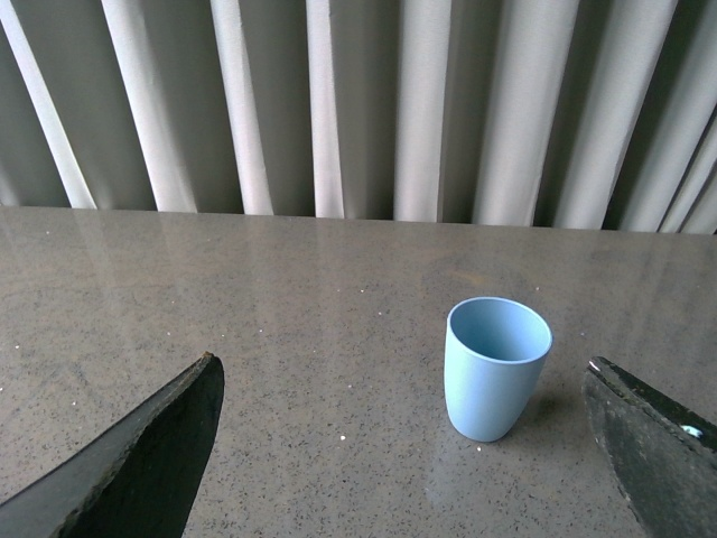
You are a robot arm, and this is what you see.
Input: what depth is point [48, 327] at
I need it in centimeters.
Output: about 50.0 centimeters
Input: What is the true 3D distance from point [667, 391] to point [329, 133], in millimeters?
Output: about 509 millimeters
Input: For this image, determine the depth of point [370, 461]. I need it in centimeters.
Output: about 35.6 centimeters
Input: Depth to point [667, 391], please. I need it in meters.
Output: about 0.421 meters
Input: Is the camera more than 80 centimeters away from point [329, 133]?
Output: no
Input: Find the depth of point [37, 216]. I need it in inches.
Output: about 29.7 inches
